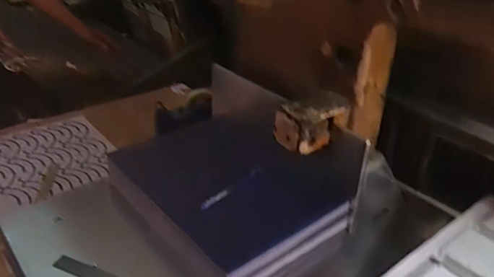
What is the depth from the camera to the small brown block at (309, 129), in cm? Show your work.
Edge pixels: (275, 113), (346, 112)
Actual size across the view ≈ 10.7 cm
Size in the image = √((346 − 275)² + (113 − 112)²) = 71 px
Focal length ≈ 450 px
Depth = focal length × actual size / size in the image = 450 × 10.7 / 71 = 67.8 cm
